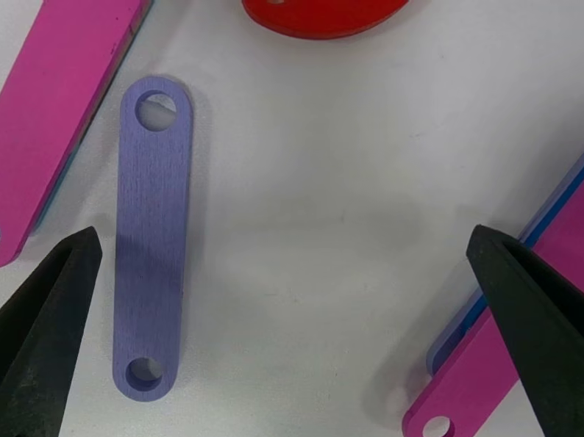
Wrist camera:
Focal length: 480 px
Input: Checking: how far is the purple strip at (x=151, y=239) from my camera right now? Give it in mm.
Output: 126
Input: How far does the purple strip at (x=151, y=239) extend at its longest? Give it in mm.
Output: 88
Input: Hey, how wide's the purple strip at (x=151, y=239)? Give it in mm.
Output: 19
